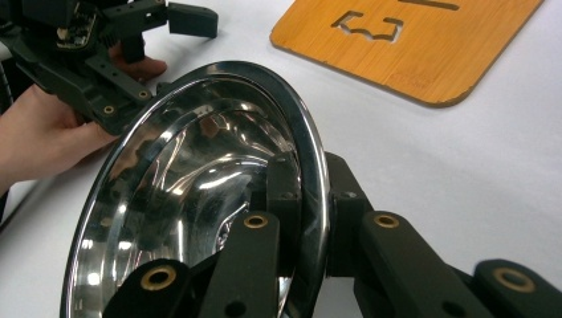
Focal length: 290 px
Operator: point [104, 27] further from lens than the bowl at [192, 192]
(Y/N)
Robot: Y
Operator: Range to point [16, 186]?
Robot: 0.347 m
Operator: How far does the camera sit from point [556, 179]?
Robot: 0.102 m
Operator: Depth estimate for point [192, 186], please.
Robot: 0.161 m
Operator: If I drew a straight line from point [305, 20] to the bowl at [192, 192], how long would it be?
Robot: 0.137 m
